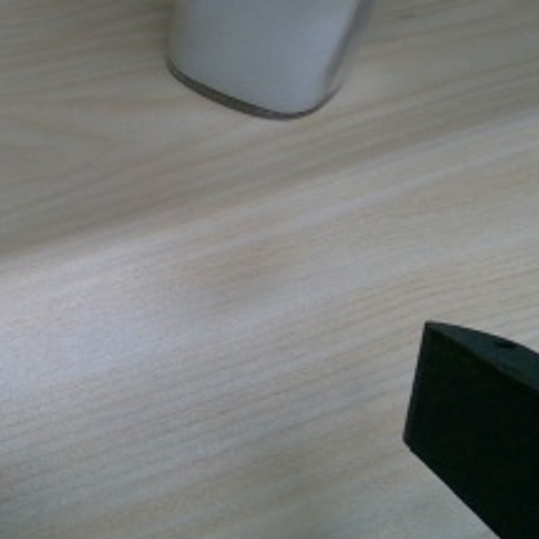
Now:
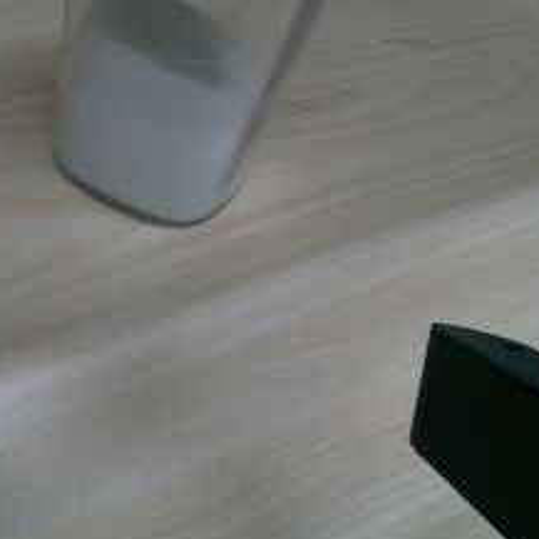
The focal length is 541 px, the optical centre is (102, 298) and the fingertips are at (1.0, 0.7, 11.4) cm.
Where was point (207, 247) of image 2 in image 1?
[311, 135]
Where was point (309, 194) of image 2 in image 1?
[409, 90]
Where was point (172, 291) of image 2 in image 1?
[273, 172]
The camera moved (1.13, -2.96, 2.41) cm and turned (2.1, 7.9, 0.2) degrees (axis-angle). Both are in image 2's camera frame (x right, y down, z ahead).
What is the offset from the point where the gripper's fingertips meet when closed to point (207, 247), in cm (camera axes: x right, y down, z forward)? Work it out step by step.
In image 1: (311, 135)
Lens distortion: small
Corrected for the turn = (311, 135) rotated by (-2.1, -7.9, -0.2) degrees = (227, 162)
Disparity in y = 162 - 247 = -85 px
Pixels from centre = 162 - 298 = -136 px
Depth = (focal length * move down - pixels from centre * move ahead) / disparity = (541 * (-2.96) - (-136) * 2.41) / (-85) = (-1601.36 - (-327.76)) / (-85) = -1273.6 / (-85) = 15.0 cm
Right of the camera = (x - centre x) * depth / focal length = (207 - 102) * 15.0 / 541 = 2.9 cm
Down from the camera = (y - centre y) * depth / focal length = (247 - 298) * 15.0 / 541 = -1.4 cm
From the fingertips = (right, down, depth) - fingertips = (2.9, -1.4, 15.0) - (1.0, 0.7, 11.4) = (1.9, -2.1, 3.6) cm
Between the fingers? no
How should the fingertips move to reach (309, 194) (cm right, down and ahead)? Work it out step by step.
In image 1: (409, 90)
Lens distortion: small
Corrected for the turn = (409, 90) rotated by (-2.1, -7.9, -0.2) degrees = (313, 124)
Disparity in y = 124 - 194 = -70 px
Pixels from centre = 124 - 298 = -174 px
Depth = (focal length * move down - pixels from centre * move ahead) / disparity = (541 * (-2.96) - (-174) * 2.41) / (-70) = (-1601.36 - (-419.34)) / (-70) = -1182.02 / (-70) = 16.9 cm
Right of the camera = (x - centre x) * depth / focal length = (309 - 102) * 16.9 / 541 = 6.5 cm
Down from the camera = (y - centre y) * depth / focal length = (194 - 298) * 16.9 / 541 = -3.2 cm
From the fingertips = (right, down, depth) - fingertips = (6.5, -3.2, 16.9) - (1.0, 0.7, 11.4) = (5.5, -3.9, 5.5) cm
Between the fingers? no
